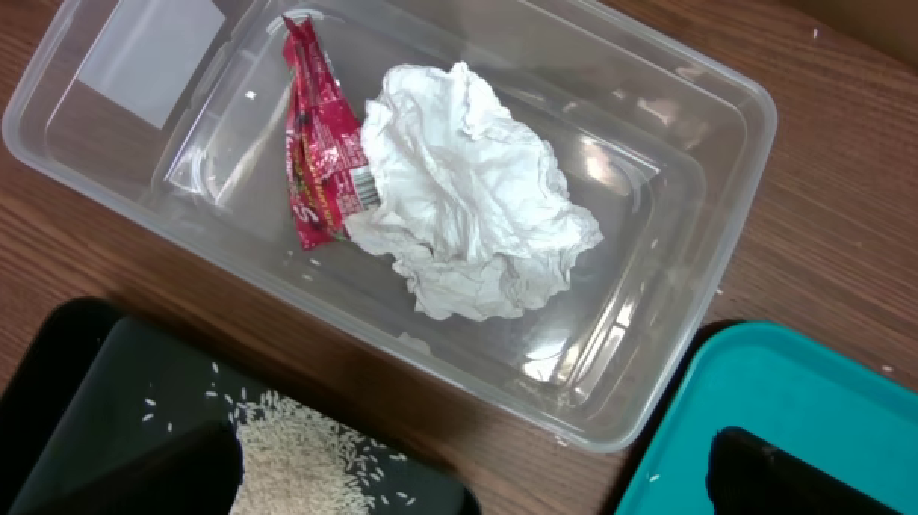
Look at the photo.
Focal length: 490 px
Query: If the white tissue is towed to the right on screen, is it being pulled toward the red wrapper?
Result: No.
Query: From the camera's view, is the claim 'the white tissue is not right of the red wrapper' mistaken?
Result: Yes.
